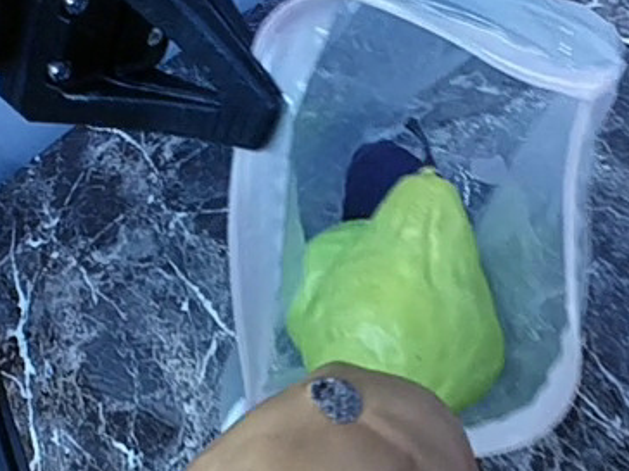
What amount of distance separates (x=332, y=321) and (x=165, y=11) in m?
0.114

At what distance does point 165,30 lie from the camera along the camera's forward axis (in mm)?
138

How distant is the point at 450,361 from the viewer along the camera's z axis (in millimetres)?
189

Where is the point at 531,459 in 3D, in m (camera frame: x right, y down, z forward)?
(0.123, 0.125, 0.302)

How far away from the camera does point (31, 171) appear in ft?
1.951

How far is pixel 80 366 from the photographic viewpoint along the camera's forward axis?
1.400ft

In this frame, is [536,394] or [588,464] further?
[588,464]

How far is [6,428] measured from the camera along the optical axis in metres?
0.413

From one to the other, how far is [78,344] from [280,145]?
35.8 cm

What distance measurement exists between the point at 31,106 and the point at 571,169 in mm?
144

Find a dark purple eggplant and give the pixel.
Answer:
(381, 169)

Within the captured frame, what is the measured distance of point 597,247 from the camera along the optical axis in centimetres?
36.4

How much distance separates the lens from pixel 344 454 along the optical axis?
70mm

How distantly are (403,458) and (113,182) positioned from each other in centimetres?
51.5

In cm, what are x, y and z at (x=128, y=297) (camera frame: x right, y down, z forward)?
(-14.7, 4.8, 45.1)

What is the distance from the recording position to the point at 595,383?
315mm

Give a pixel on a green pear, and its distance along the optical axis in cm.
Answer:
[400,295], 19.1 cm

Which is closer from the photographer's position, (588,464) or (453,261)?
(453,261)

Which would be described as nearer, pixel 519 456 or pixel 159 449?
pixel 519 456
